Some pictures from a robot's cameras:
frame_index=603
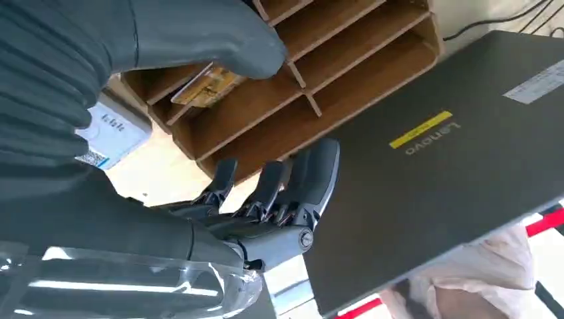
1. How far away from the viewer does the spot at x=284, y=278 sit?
282.5 centimetres
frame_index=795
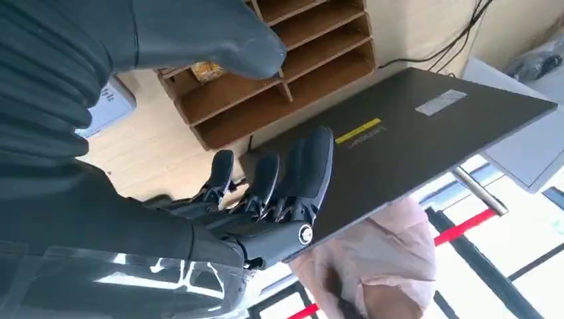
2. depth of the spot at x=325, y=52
29.9 centimetres
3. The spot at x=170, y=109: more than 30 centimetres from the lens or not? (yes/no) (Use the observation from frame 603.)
no
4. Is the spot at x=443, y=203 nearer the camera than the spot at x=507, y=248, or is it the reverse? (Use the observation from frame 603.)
the spot at x=443, y=203
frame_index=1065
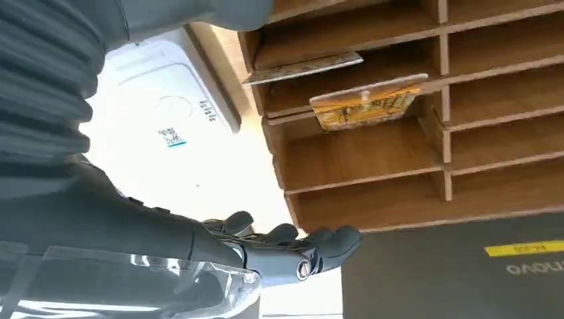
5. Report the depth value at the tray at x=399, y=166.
18.1 centimetres
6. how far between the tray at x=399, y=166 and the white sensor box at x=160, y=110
21.0 centimetres
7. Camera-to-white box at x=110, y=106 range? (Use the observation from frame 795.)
32.5 centimetres
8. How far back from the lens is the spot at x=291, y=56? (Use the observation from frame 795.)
30.8 centimetres
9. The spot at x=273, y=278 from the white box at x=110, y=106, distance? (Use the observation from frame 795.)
299.5 centimetres
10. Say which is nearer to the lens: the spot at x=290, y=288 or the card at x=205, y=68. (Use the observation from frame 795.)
the card at x=205, y=68
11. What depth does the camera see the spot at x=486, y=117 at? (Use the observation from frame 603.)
29.6 centimetres
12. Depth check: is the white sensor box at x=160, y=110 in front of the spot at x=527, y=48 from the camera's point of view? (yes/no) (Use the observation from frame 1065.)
no
